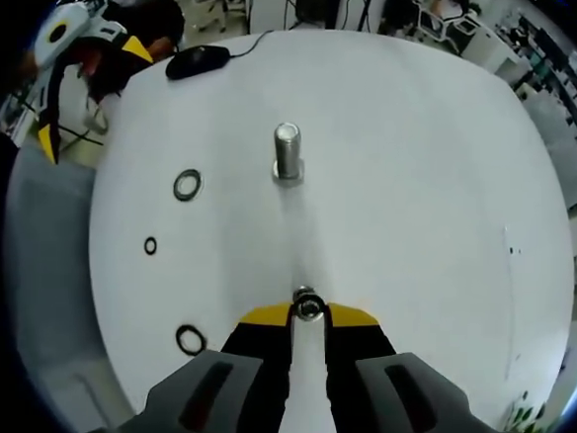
which nearer the point at (342, 37) or the point at (309, 308) = point at (309, 308)
which nearer the point at (334, 296) or the point at (239, 114) = point at (334, 296)
the point at (156, 176) z-depth (m) = 0.201
the point at (453, 331) → the point at (344, 189) length (m) = 0.206
the point at (239, 114) to the point at (334, 296) straight line (m) = 0.217
3D dist the point at (309, 308) to the point at (156, 176) (m) = 0.207
the point at (453, 331) camera distance (m) = 0.152
